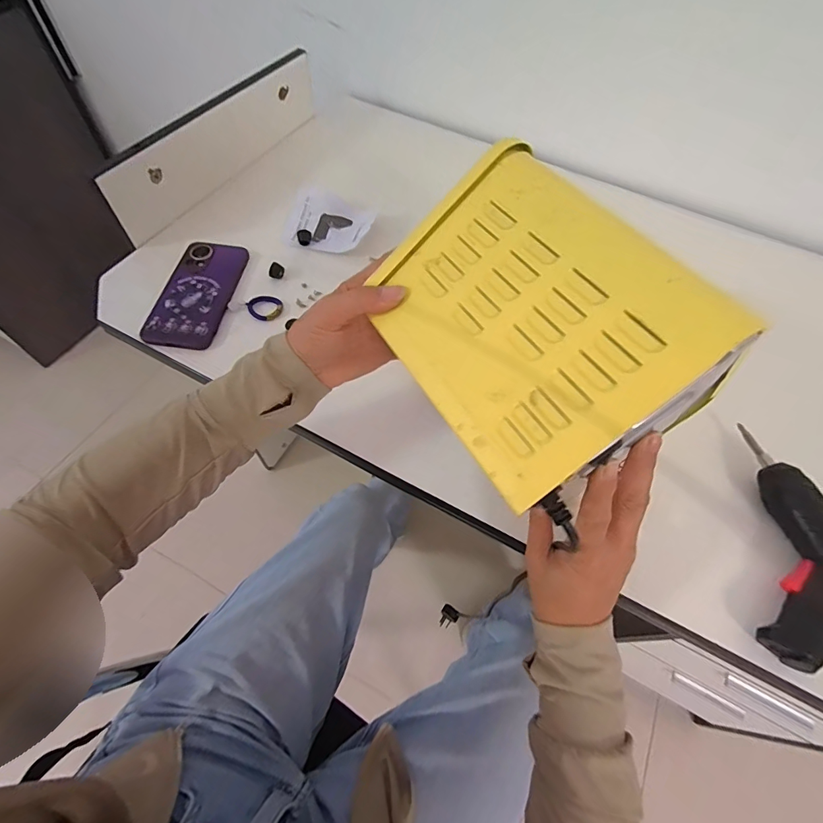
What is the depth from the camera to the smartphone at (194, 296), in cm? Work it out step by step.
Opposite edges: (218, 244), (171, 347)
True size parallel to the image plane ≈ 13.4 cm
Size in pixels = sqrt((218 - 171)^2 + (347 - 244)^2) = 113 px
Focal length ≈ 430 px
Depth = focal length * true size / size in pixels = 430 * 13.4 / 113 = 51.0 cm
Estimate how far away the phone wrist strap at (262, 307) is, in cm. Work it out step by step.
Opposite edges: (246, 307), (283, 307)
True size parallel to the image plane ≈ 4.5 cm
Size in pixels = 283 - 246 = 37 px
Depth = focal length * true size / size in pixels = 430 * 4.5 / 37 = 52.3 cm
